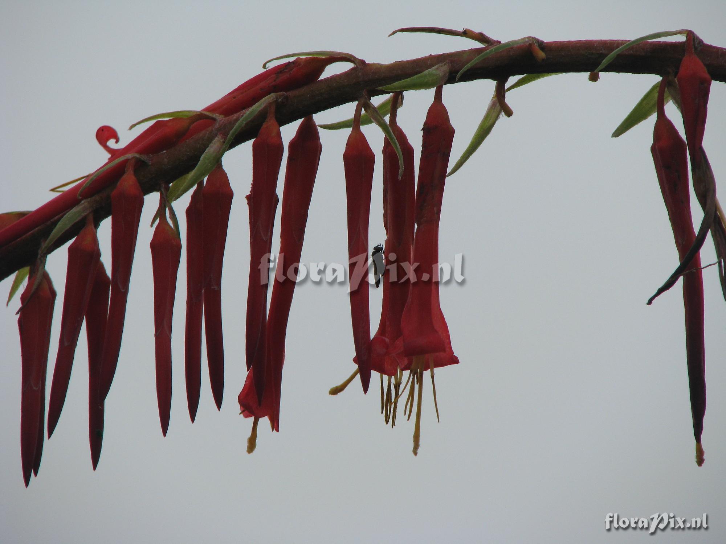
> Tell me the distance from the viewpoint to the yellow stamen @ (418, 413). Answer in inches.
6.6 inches
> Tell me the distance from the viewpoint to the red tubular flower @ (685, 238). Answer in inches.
6.2 inches
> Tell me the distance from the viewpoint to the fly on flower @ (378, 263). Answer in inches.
6.8 inches
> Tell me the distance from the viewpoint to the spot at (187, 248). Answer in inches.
6.6 inches
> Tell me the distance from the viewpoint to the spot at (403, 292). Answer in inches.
6.5 inches
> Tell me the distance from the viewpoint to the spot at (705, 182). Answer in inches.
6.1 inches
